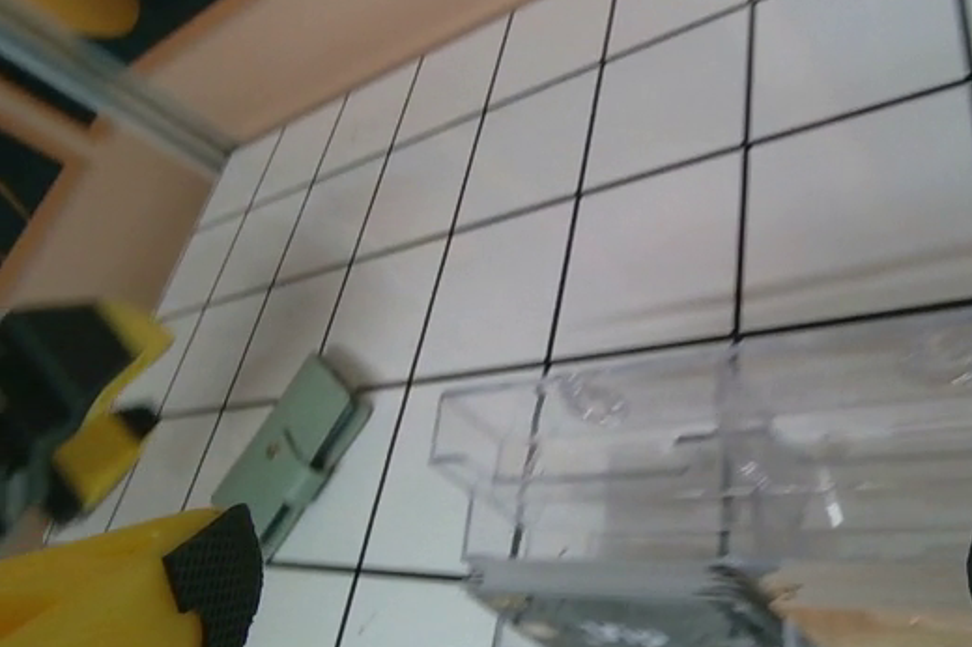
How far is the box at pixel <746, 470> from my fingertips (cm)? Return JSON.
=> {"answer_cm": 18.7}
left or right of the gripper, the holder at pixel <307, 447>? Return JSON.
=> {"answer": "left"}
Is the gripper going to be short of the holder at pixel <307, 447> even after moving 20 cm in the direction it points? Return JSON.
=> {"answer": true}
